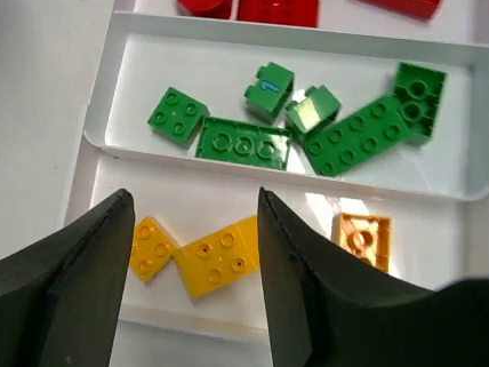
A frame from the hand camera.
Seen from the reverse side of a transparent slide of this photo, which side of the green lego brick at <230, 141> is the small green lego at <309, 114> on: right or left?
Answer: left
To widen the gap between the green lego brick at <230, 141> and the small green lego at <309, 114> by moving only the green lego brick at <230, 141>, should it be shoved right or left in the image?
Answer: left
